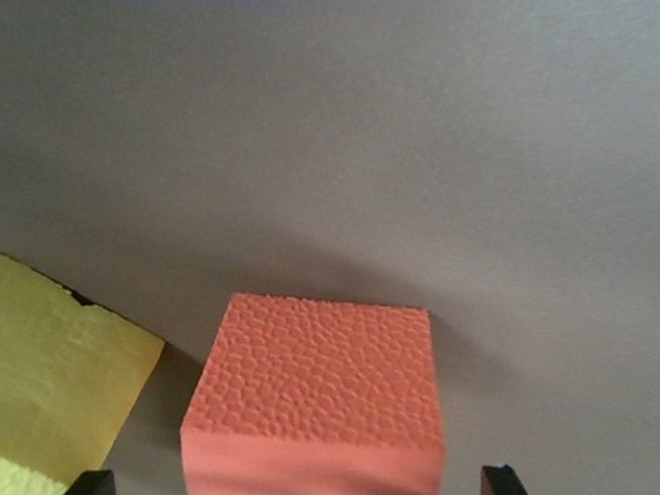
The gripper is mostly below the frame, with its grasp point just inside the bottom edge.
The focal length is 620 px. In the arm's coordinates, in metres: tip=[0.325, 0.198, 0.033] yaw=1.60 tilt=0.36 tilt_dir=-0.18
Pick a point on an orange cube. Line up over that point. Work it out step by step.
Orange cube: pixel (314, 452)
Spot straight below the gripper: (300, 474)
Error right in the picture ≈ 0.006 m
Error up in the picture ≈ 0.027 m
Picture right, in the arm's axes = (cos(yaw), sin(yaw)) = (cos(1.60), sin(1.60)) = (-0.029, 1.000)
Picture up, in the arm's axes = (-sin(yaw), cos(yaw)) = (-1.000, -0.029)
Move = error right · picture right + error up · picture up = 0.006 · (-0.029, 1.000) + 0.027 · (-1.000, -0.029) = (-0.027, 0.005) m
Goal = tip + move = (0.325, 0.198) + (-0.027, 0.005) = (0.298, 0.203) m
Length of the move = √((-0.027)² + 0.005²) = 0.027 m
Lined up before moving (within 0.02 m)? 0.027 ≥ 0.02, so no
